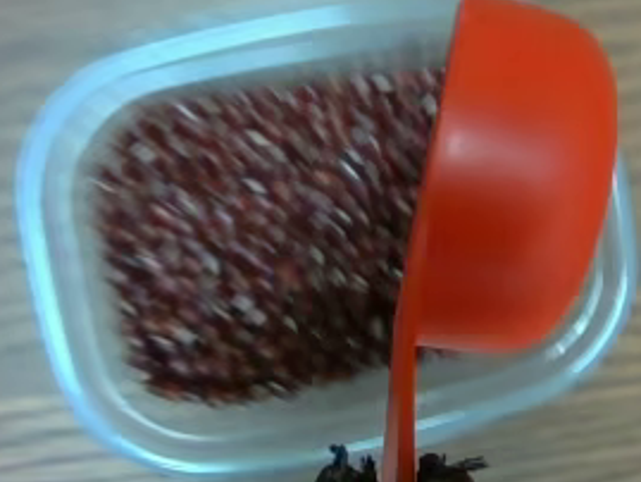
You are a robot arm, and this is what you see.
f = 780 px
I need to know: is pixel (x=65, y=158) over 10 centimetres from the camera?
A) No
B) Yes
B)

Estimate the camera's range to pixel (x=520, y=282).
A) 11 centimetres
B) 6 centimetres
A)

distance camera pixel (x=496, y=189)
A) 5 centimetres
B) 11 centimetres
B)

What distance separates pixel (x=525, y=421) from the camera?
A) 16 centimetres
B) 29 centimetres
B)

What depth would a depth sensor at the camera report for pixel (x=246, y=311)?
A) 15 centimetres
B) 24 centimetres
B)

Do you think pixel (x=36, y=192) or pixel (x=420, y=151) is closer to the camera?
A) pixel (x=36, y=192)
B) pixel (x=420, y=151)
A)

